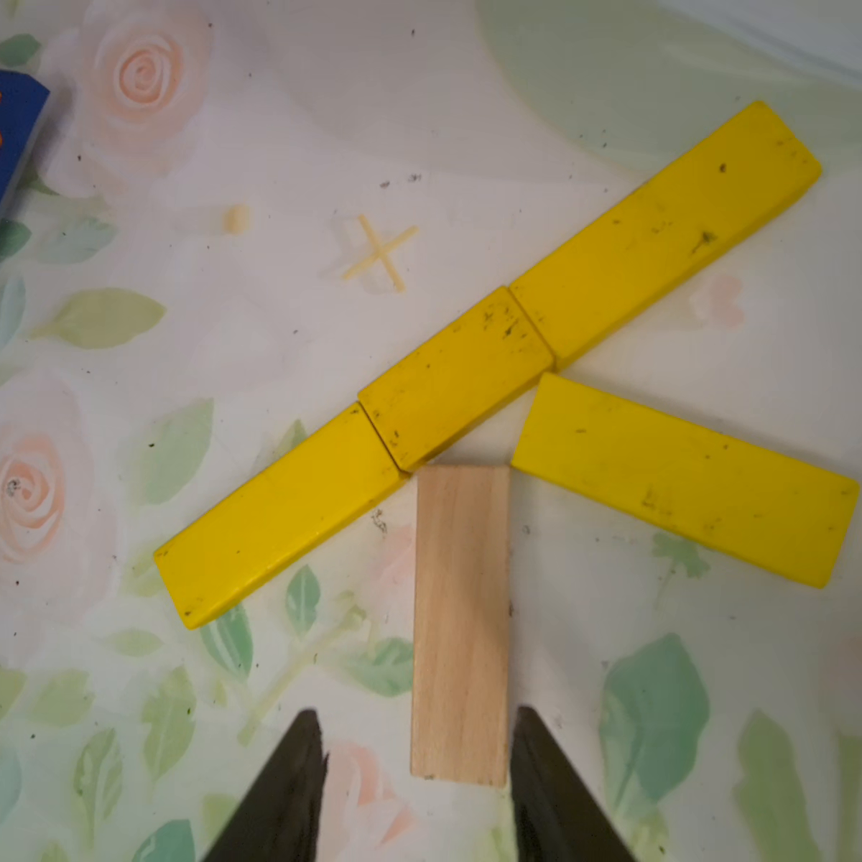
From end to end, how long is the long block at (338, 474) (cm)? About 9.0 centimeters, I think.
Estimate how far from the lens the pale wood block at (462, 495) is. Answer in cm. I'd say 15.1 centimeters.
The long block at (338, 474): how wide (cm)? Around 3.0 centimeters across.
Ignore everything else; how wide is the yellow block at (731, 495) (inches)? I'd say 1.2 inches.
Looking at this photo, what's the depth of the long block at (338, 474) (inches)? The camera is 6.4 inches from the long block at (338, 474).
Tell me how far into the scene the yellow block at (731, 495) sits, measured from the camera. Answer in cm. 13.9 centimeters.
